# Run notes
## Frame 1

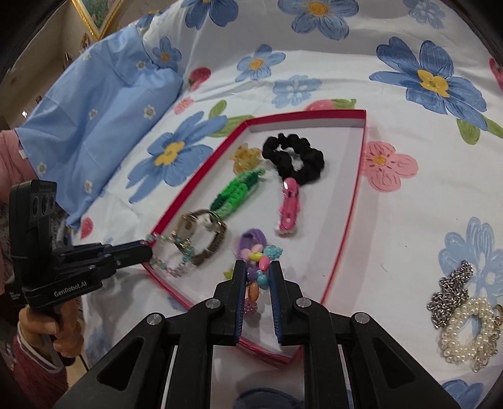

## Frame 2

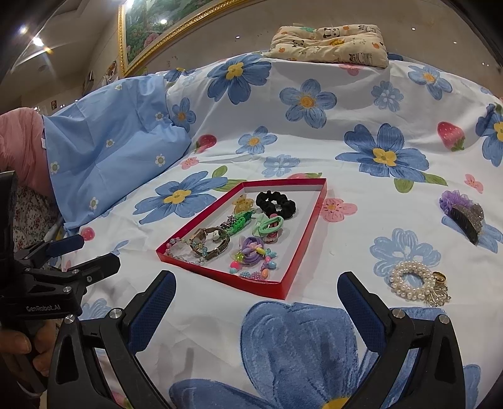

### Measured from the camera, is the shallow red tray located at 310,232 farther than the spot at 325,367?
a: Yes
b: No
a: Yes

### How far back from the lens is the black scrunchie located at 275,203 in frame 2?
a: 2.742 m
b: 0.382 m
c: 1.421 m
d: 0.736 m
b: 0.382 m

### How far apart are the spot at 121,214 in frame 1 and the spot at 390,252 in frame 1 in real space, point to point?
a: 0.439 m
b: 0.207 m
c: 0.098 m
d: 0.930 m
a: 0.439 m

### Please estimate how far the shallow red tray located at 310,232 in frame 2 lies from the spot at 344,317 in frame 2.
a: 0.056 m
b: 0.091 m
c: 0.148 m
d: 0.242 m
c: 0.148 m

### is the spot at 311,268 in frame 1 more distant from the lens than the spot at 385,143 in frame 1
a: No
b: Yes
a: No

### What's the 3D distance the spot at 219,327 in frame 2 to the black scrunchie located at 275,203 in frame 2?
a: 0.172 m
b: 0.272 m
b: 0.272 m

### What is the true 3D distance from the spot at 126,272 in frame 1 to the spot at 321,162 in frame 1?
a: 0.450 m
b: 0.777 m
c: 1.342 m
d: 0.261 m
d: 0.261 m

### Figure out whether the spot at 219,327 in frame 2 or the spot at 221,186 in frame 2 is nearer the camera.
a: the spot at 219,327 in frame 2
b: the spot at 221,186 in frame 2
a: the spot at 219,327 in frame 2

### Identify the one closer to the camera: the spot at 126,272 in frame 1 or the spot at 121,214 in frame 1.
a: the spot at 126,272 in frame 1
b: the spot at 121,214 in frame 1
a: the spot at 126,272 in frame 1

